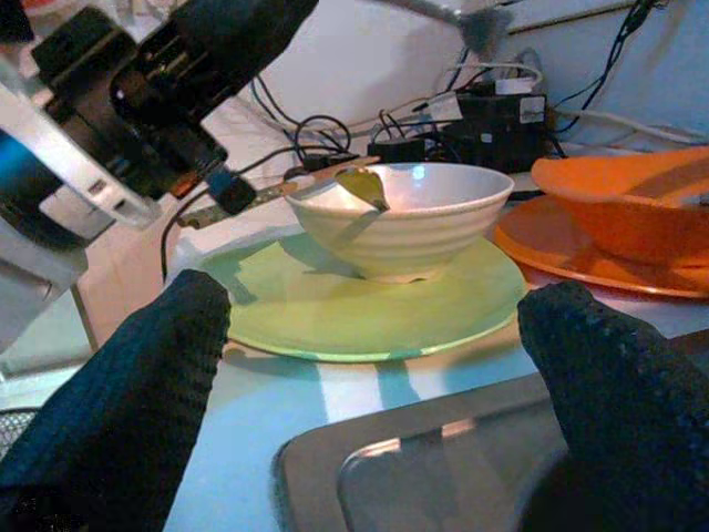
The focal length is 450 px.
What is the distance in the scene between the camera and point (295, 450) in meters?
0.179

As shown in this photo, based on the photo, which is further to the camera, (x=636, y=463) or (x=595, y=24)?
(x=595, y=24)

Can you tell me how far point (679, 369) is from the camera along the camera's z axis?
0.065 meters

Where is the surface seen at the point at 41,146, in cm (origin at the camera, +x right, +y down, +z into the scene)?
(-10.1, -3.9, 14.2)

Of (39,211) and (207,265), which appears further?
(207,265)

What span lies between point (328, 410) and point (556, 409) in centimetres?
13.6

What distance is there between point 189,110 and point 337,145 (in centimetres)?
61.7

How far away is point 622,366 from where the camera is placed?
70mm

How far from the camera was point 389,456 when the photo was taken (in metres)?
0.176

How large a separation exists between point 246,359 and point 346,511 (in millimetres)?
119

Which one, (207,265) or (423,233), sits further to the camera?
(207,265)

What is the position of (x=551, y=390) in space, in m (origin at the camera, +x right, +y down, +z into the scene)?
(0.040, 0.025, 0.091)

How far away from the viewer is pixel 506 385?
21.1 centimetres

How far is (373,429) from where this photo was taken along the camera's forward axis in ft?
0.619

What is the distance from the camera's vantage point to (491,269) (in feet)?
1.004

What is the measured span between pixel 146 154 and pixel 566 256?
29.7 centimetres

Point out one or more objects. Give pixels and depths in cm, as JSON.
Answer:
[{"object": "white bowl", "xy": [401, 232], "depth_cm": 26.2}]

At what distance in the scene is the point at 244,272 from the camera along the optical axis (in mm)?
352
